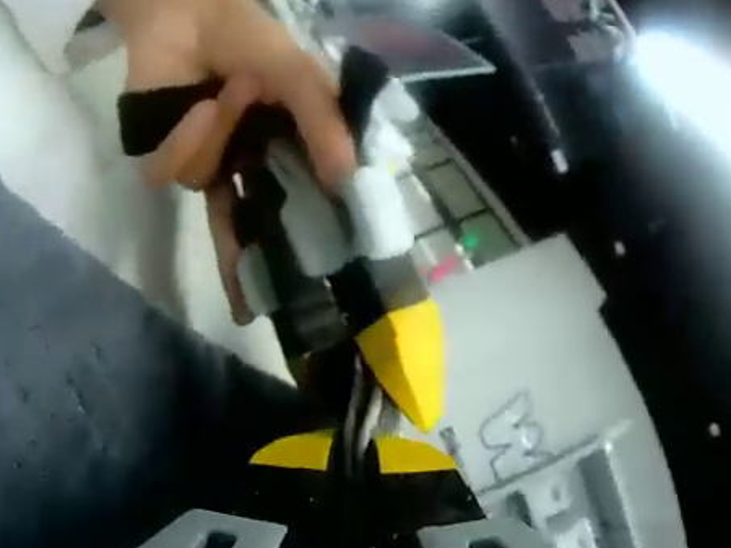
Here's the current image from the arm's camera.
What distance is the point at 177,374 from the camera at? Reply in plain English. 12 centimeters or so.
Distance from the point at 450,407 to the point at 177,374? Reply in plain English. I get 265 centimeters.
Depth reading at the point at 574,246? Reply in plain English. Around 273 centimeters.
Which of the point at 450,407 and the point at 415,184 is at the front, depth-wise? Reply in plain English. The point at 450,407 sits closer.
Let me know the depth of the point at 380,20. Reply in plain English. Around 54 centimeters.
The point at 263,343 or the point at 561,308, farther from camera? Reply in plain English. The point at 561,308, by depth.
